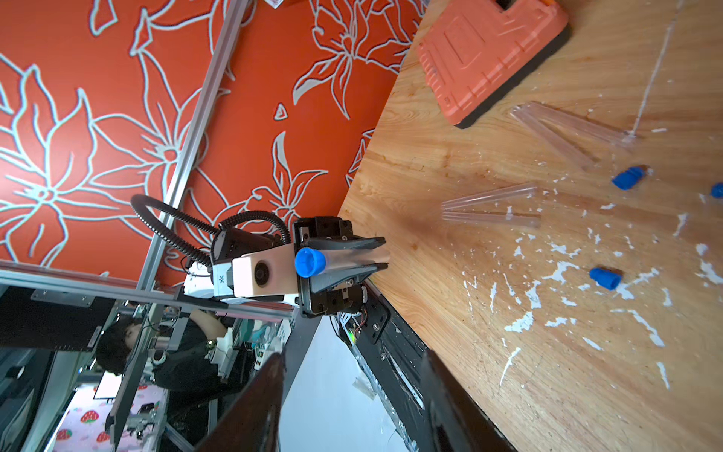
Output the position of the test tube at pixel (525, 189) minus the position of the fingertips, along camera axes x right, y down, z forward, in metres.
[0.235, -0.090, 0.251]

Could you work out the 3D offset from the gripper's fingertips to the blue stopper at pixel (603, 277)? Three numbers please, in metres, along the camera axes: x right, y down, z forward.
[0.252, 0.003, 0.159]

